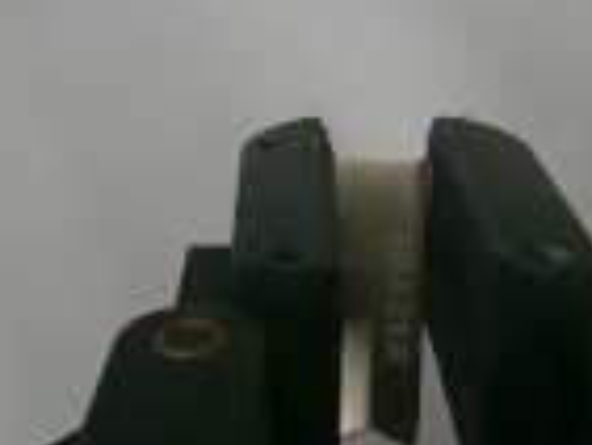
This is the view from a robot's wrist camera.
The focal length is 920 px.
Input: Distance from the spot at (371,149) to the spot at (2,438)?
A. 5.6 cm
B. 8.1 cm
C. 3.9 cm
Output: B
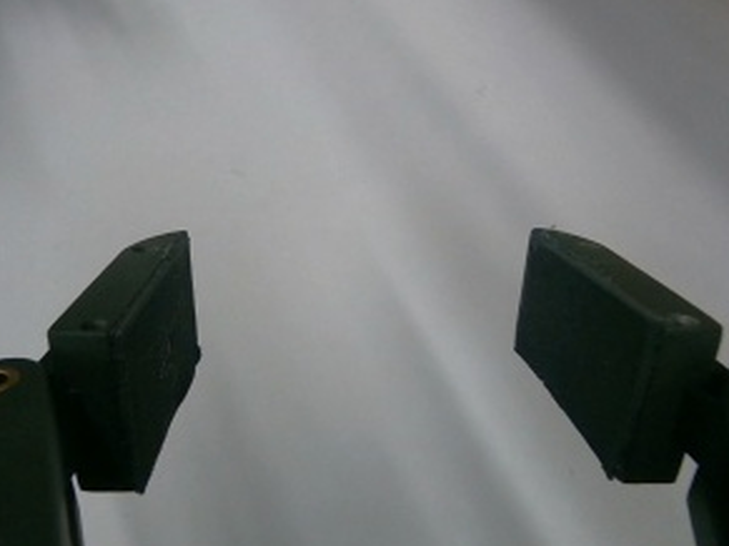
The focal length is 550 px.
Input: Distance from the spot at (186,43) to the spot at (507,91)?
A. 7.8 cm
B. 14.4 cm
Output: B
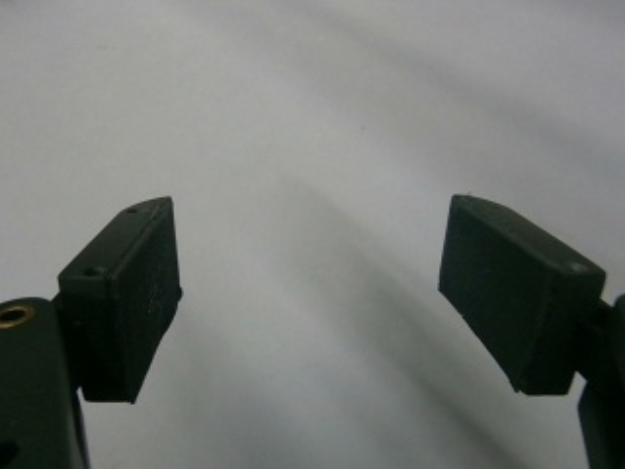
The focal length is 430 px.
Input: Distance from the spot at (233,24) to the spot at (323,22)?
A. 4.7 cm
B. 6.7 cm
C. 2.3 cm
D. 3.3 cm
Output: A
